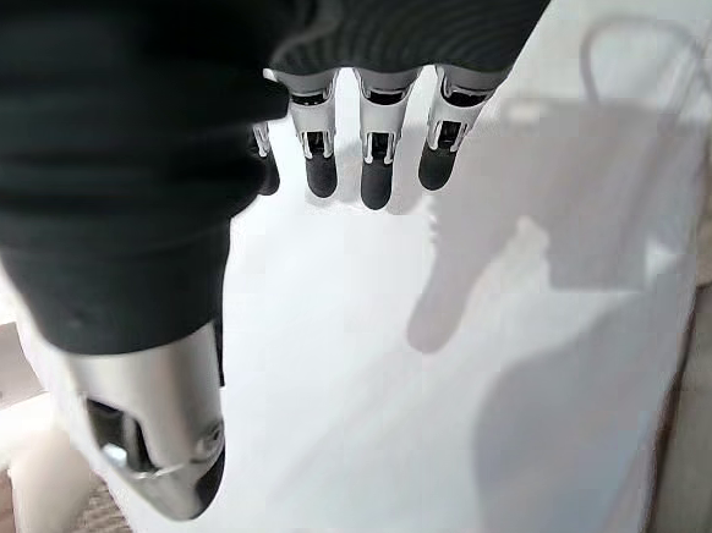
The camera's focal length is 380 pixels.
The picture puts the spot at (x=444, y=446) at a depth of 257 millimeters.
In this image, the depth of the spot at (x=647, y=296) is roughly 248 millimeters.
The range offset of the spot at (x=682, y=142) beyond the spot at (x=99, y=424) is 171 millimeters.
